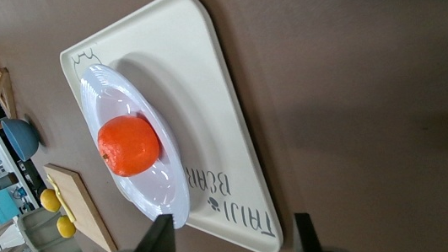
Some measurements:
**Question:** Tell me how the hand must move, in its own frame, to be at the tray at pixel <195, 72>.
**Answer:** You'd move 4.3cm left, 7.6cm up and 14.7cm forward.

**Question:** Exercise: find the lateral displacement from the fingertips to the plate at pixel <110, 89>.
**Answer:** 17.0cm left.

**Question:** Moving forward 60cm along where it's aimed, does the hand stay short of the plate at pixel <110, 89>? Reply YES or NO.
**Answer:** NO

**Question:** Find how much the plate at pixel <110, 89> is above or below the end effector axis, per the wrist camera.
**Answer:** It's 5.3cm up.

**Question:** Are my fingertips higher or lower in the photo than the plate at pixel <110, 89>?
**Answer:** In the photo, the fingertips appear lower than the plate at pixel <110, 89>.

